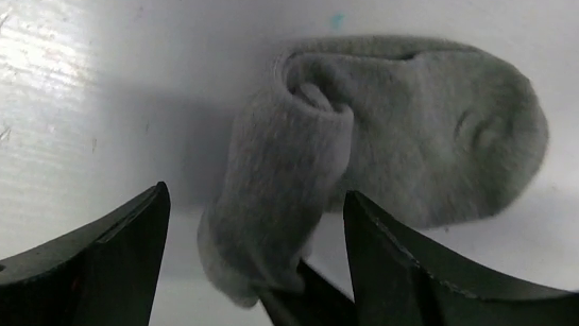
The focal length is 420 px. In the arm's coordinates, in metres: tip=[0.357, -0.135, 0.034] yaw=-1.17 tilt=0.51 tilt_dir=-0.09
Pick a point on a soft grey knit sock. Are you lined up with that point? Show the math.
Soft grey knit sock: pixel (429, 126)
Where the gripper would land: (257, 197)
Gap right in the picture ≈ 0.075 m
Gap up in the picture ≈ 0.016 m
Picture right, in the arm's axes = (cos(yaw), sin(yaw)) = (cos(-1.17), sin(-1.17)) = (0.390, -0.921)
Picture up, in the arm's axes = (-sin(yaw), cos(yaw)) = (0.921, 0.390)
Move = gap right × picture right + gap up × picture up = 0.075 × (0.390, -0.921) + 0.016 × (0.921, 0.390) = (0.044, -0.063) m
Target = tip + move = (0.357, -0.135) + (0.044, -0.063) = (0.401, -0.198) m
Length of the move = √(0.044² + (-0.063)²) = 0.077 m
Lined up (within 0.02 m)? 0.077 ≥ 0.02, so no
